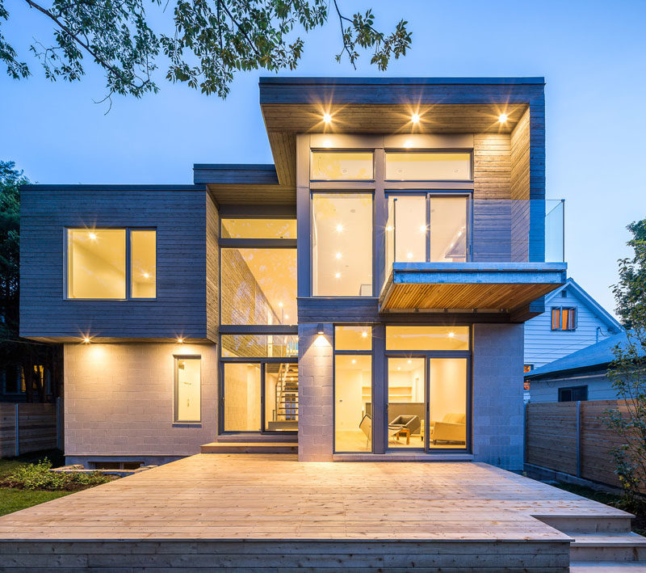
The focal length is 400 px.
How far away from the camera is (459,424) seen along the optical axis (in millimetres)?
7406

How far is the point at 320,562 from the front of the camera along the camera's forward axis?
3.62m

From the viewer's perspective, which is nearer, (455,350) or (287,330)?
(455,350)

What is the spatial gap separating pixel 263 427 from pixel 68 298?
4996 millimetres

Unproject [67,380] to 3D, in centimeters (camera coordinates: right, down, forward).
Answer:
(-566, 207, 888)

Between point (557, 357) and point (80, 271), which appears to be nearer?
point (80, 271)

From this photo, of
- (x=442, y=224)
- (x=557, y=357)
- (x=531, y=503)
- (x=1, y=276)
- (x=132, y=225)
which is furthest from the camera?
(x=557, y=357)

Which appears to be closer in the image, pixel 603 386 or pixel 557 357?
pixel 603 386

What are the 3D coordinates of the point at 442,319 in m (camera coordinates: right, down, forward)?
(2.23, 0.62, 7.46)

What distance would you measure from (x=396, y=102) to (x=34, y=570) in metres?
7.58

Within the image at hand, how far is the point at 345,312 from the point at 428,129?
12.3 feet

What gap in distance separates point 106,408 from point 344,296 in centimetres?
589

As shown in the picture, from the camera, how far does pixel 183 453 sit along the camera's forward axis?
8742 millimetres

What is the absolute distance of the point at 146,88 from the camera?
6332mm

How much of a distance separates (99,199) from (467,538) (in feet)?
29.0

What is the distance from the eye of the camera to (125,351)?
8977 mm

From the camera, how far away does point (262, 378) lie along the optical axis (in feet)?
30.3

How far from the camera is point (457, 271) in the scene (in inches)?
227

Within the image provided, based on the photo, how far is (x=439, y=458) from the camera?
285 inches

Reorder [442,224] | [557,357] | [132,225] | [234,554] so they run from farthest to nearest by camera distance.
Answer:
[557,357] → [132,225] → [442,224] → [234,554]

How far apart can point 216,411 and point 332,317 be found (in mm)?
3653

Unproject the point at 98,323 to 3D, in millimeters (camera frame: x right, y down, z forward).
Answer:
(-4715, 782, 8430)

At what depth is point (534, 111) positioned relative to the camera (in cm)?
685
